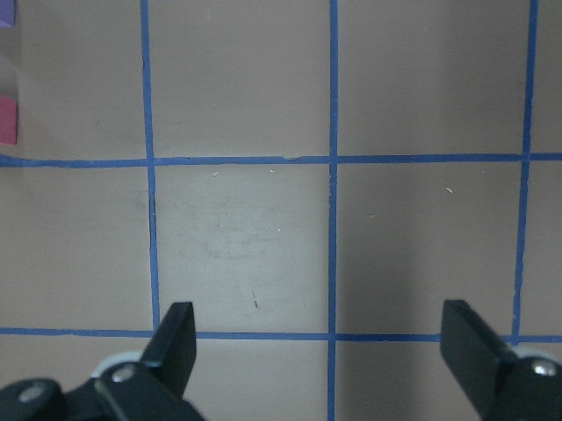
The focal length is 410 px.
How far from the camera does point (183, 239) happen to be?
1.790ft

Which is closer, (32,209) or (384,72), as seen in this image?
(384,72)

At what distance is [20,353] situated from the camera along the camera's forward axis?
1.890ft

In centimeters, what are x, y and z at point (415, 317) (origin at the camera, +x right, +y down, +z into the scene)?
(16.7, 14.2, 53.7)

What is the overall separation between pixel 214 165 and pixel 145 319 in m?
0.232

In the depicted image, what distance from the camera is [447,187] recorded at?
0.518 meters

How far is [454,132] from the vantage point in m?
0.511

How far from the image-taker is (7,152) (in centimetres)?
54.8

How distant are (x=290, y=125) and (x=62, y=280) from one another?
0.374m

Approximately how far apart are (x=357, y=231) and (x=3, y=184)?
0.480m

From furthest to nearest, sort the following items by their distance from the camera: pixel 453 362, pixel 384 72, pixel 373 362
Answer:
pixel 373 362 → pixel 384 72 → pixel 453 362

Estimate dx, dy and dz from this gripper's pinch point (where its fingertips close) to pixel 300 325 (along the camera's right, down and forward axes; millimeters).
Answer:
(5, 117, 389)

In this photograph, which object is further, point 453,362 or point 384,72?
point 384,72

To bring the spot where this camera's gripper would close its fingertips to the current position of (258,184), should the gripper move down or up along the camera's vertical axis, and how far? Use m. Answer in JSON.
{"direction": "up", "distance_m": 0.071}

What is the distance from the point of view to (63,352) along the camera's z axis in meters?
0.572

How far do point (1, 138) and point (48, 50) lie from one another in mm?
128

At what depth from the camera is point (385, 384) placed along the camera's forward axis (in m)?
0.549

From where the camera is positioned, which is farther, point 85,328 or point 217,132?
point 85,328

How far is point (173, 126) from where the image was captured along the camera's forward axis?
0.531 metres

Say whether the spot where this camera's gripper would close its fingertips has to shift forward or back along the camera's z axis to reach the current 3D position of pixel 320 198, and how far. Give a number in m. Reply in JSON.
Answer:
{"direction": "forward", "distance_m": 0.370}

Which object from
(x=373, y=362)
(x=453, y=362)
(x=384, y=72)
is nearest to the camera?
(x=453, y=362)

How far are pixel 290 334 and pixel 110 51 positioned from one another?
1.437 ft

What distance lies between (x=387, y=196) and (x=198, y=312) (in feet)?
0.970

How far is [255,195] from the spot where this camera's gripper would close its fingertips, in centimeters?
38.3

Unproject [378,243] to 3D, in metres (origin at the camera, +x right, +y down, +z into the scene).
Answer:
(0.117, 0.044, 0.531)

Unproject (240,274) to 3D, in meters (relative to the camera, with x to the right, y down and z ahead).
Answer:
(-0.064, 0.086, 0.546)

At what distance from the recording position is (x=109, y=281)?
55.8 cm
